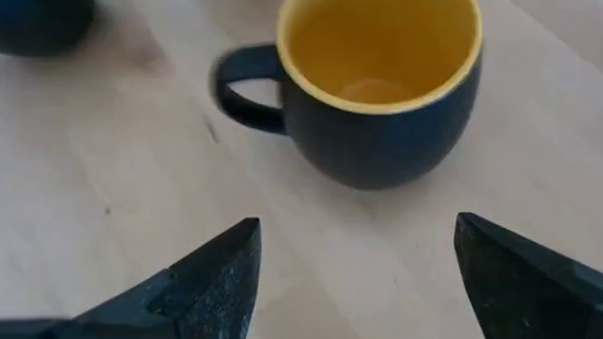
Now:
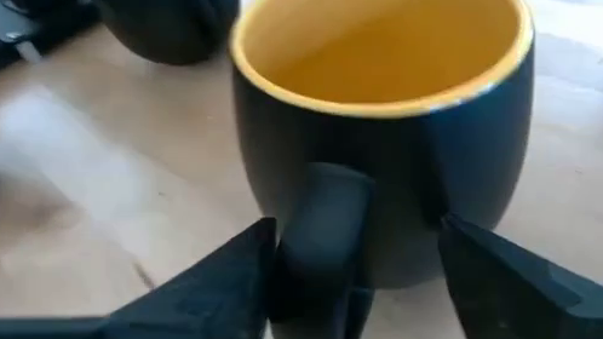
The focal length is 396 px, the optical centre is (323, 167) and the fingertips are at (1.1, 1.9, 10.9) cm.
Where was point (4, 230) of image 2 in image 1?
[119, 63]
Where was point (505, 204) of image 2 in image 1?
[443, 157]
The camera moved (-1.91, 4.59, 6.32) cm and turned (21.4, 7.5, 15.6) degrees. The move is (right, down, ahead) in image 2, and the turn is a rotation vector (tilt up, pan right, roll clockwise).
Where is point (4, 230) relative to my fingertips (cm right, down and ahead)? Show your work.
In image 1: (119, 63)
Lens distortion: small
Corrected for the turn = (119, 63) rotated by (-21.4, -7.5, -15.6) degrees = (47, 280)
Disparity in y = 280 − 230 = 50 px
Pixels from centre = 280 − 167 = 113 px
Depth = (focal length × move down − pixels from centre × move ahead) / disparity = (396 × 4.59 − 113 × 6.32) / 50 = (1817.64 − 714.16) / 50 = 1103.48 / 50 = 22.1 cm
Right of the camera ≈ -18.1 cm
Down from the camera ≈ 3.6 cm
Offset = (right, down, depth) − fingertips = (-18.1, 3.6, 22.1) − (1.1, 1.9, 10.9) = (-19.2, 1.7, 11.2) cm
Between the fingers? no
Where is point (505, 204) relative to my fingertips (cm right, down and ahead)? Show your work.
In image 1: (443, 157)
Lens distortion: small
Corrected for the turn = (443, 157) rotated by (-21.4, -7.5, -15.6) degrees = (406, 280)
Disparity in x = 406 − 505 = -99 px
Pixels from centre = 406 − 323 = 83 px
Depth = (focal length × move right − pixels from centre × move ahead) / disparity = (396 × (-1.91) − 83 × 6.32) / (-99) = (-756.36 − 524.56) / (-99) = -1280.92 / (-99) = 12.9 cm
Right of the camera = (x − centre x) × depth / focal length = (505 − 323) × 12.9 / 396 = 5.9 cm
Down from the camera = (y − centre y) × depth / focal length = (204 − 167) × 12.9 / 396 = 1.2 cm
Offset = (right, down, depth) − fingertips = (5.9, 1.2, 12.9) − (1.1, 1.9, 10.9) = (4.8, -0.7, 2.0) cm
Between the fingers? no
